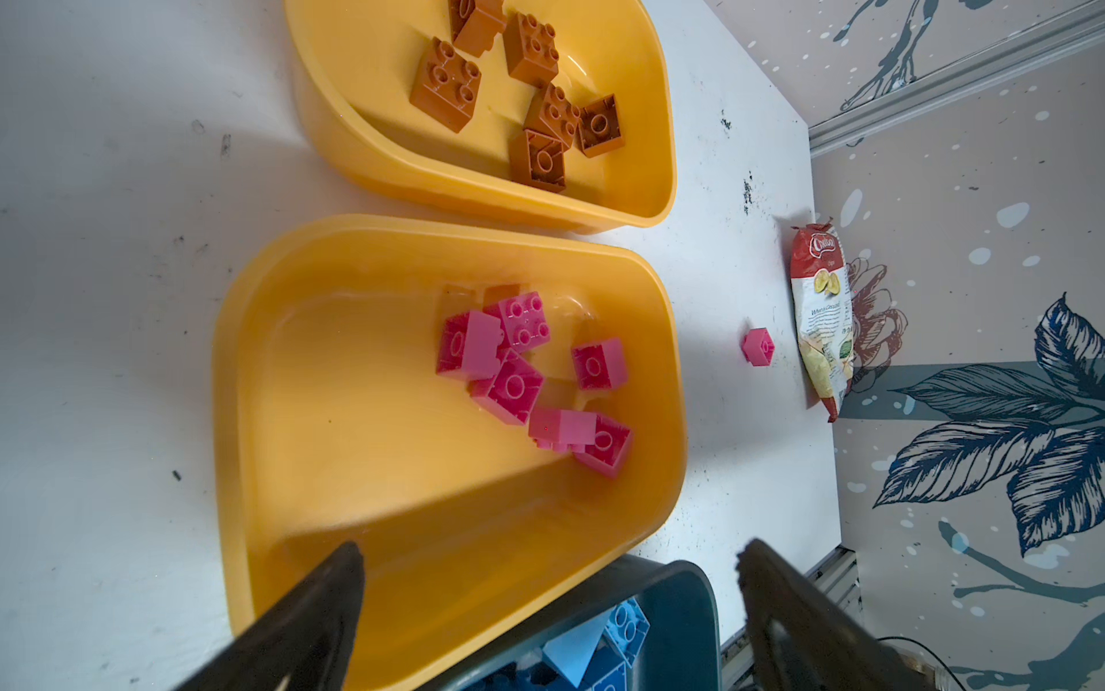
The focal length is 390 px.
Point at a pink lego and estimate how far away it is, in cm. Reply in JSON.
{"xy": [600, 361], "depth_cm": 27.6}
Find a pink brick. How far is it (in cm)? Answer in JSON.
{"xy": [466, 353], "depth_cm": 19.9}
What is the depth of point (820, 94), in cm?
67.4
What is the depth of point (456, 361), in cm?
20.9
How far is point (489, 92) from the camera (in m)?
0.263
